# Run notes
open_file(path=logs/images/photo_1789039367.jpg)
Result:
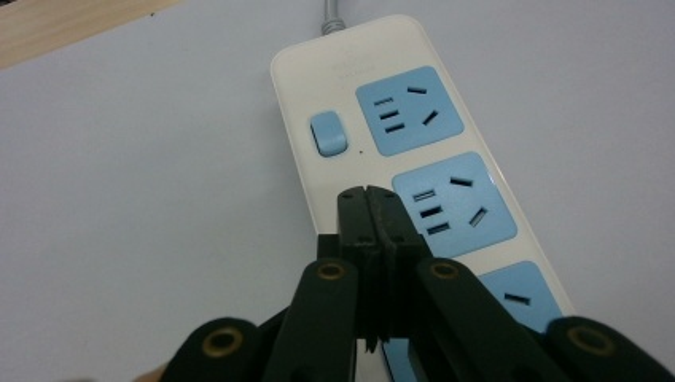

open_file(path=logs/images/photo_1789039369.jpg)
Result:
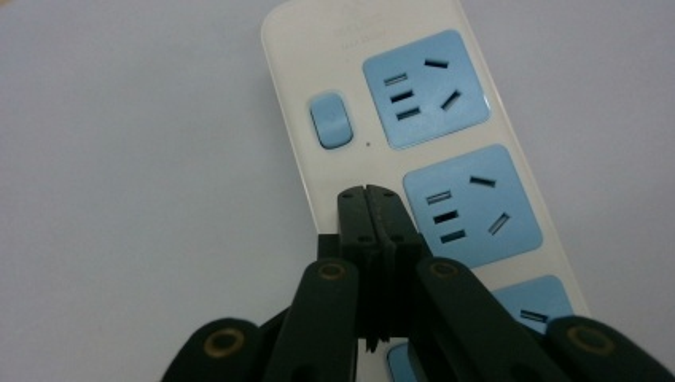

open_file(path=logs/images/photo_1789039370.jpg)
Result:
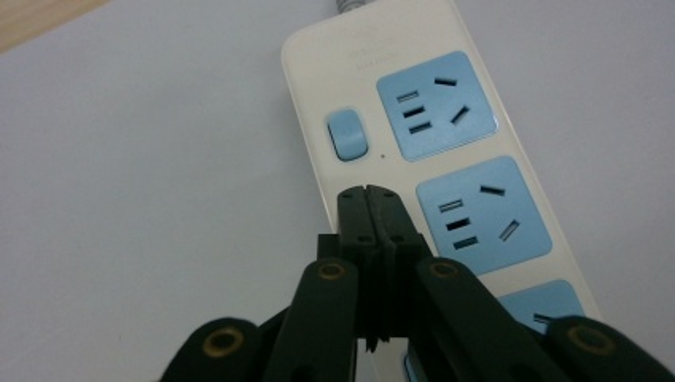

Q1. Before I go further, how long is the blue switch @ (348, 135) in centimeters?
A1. 2 centimetres

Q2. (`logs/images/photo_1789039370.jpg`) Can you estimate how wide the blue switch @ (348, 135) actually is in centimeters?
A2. 1 centimetre

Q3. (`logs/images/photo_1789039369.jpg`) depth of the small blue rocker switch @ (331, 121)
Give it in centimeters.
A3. 12 centimetres

